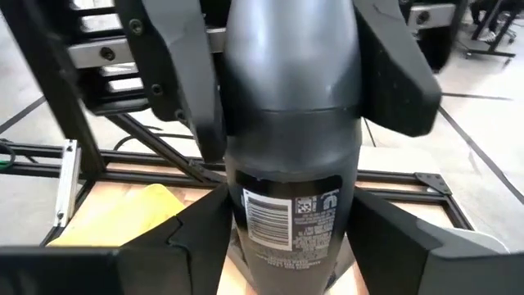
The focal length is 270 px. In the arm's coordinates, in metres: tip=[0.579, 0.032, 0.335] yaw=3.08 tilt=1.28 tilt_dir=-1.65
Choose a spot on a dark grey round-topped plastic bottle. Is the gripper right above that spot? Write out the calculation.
Dark grey round-topped plastic bottle: at (291, 164)
Where the gripper would land: (287, 194)
Error right in the image ~ -0.006 m
Error up in the image ~ -0.021 m (measured parallel to the ground, though from here the point appears above the landing spot)
Image right, in the arm's axes = (cos(yaw), sin(yaw)) = (cos(3.08), sin(3.08)) = (-0.998, 0.062)
Image up, in the arm's axes = (-sin(yaw), cos(yaw)) = (-0.062, -0.998)
Move = error right * image right + error up * image up = -0.006 * (-0.998, 0.062) + (-0.021) * (-0.062, -0.998) = (0.007, 0.021) m
Goal = tip + move = (0.579, 0.032) + (0.007, 0.021) = (0.586, 0.053) m
Length of the move = sqrt(0.007**2 + 0.021**2) = 0.022 m
Lined up (within 0.02 m)? 0.022 >= 0.02, so no
